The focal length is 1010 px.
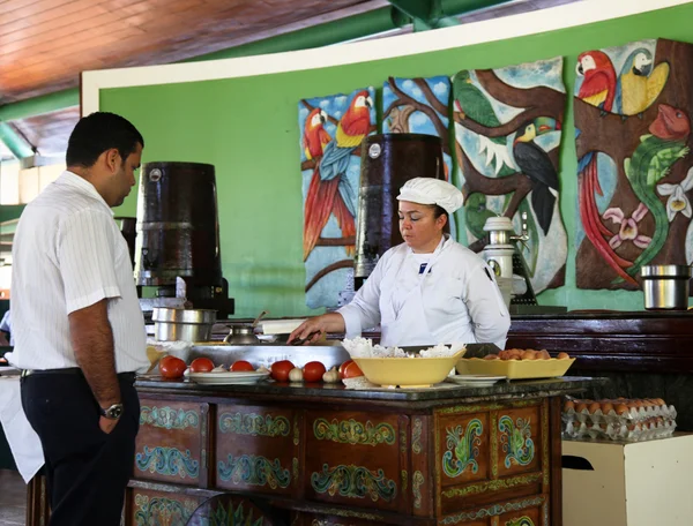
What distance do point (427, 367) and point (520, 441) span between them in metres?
0.49

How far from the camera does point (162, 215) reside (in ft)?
22.5

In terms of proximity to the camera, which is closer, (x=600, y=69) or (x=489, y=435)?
(x=489, y=435)

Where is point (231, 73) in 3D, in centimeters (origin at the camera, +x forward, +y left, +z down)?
(834, 95, -157)

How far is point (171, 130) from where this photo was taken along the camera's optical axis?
861 cm

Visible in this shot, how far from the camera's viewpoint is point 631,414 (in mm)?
3975

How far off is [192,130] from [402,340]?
490 centimetres

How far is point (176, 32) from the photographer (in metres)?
9.05

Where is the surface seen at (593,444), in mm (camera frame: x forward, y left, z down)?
(3842, -941, 694)

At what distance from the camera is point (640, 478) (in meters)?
3.86

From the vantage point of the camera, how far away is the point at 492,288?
404 cm

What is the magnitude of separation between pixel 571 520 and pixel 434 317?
37.5 inches

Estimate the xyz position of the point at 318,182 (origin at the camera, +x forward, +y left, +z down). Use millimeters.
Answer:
(7793, 219, -621)

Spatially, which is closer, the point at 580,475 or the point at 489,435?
the point at 489,435

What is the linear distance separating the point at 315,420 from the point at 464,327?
1.11m

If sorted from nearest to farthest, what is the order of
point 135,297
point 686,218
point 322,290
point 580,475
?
point 135,297
point 580,475
point 686,218
point 322,290

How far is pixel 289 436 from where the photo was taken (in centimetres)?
325

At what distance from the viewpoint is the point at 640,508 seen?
3846mm

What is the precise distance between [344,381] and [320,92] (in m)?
5.01

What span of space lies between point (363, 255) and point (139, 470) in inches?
103

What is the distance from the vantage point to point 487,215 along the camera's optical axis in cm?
686

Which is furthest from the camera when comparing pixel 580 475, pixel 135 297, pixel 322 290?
pixel 322 290
